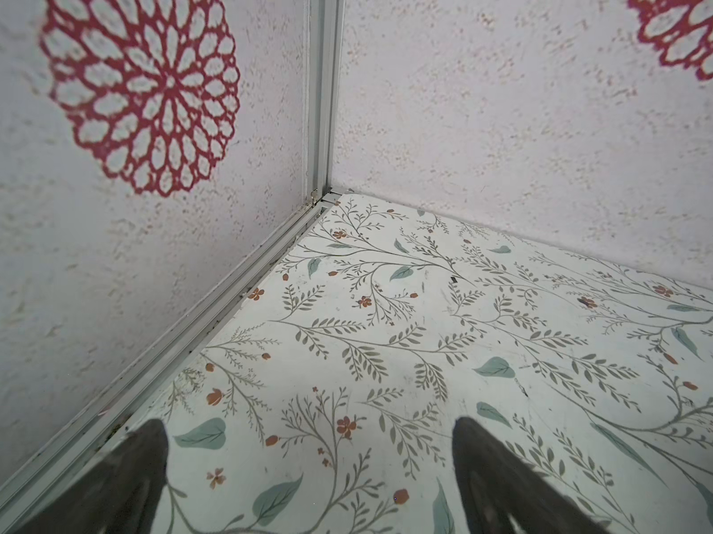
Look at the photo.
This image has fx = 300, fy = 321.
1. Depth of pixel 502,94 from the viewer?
Estimated at 0.367 metres.
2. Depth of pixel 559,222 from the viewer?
Estimated at 0.417 metres.
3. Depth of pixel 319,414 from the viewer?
Estimated at 0.208 metres.
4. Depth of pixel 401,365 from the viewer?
Estimated at 0.246 metres.
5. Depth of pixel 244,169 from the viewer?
Estimated at 0.330 metres.
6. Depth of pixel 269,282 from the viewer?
Estimated at 0.295 metres.
